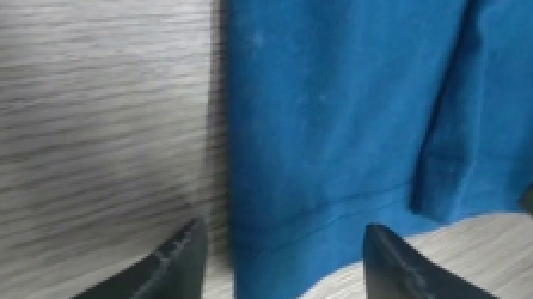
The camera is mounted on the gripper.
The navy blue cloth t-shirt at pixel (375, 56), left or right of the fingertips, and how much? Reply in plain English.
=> The sideways correction needed to align the end effector with the navy blue cloth t-shirt at pixel (375, 56) is 2.9 cm right.
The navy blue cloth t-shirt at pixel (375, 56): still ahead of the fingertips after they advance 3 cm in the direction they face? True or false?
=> True
